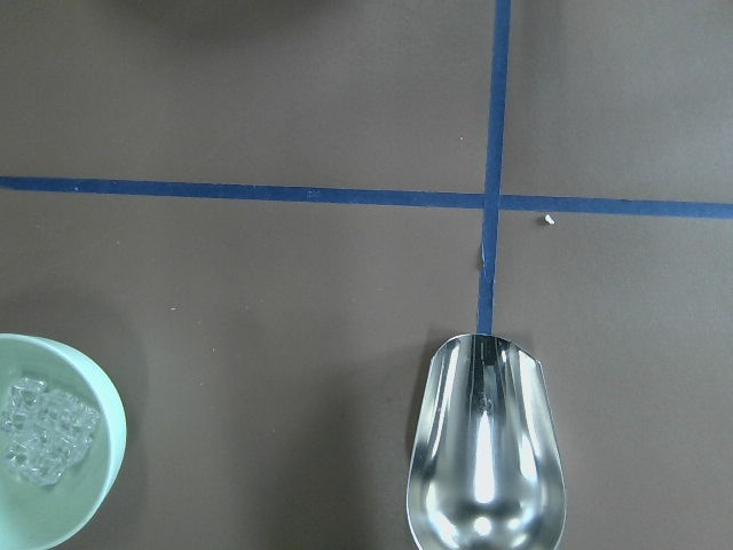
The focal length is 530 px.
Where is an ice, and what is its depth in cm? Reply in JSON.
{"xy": [49, 424], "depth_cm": 36.7}
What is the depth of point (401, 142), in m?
0.358
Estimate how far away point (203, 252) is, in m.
0.368
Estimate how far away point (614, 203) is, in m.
0.352
